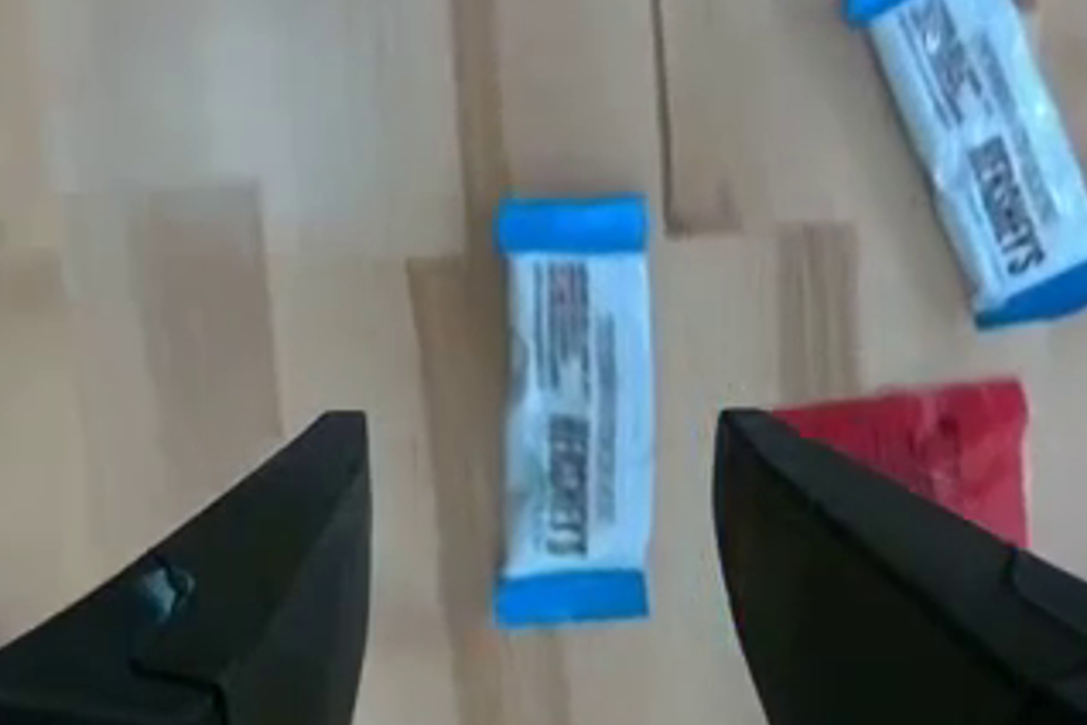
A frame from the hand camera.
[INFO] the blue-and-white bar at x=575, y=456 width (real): 0.031 meters
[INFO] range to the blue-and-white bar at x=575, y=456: 0.238 meters
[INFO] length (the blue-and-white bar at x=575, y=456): 0.093 meters
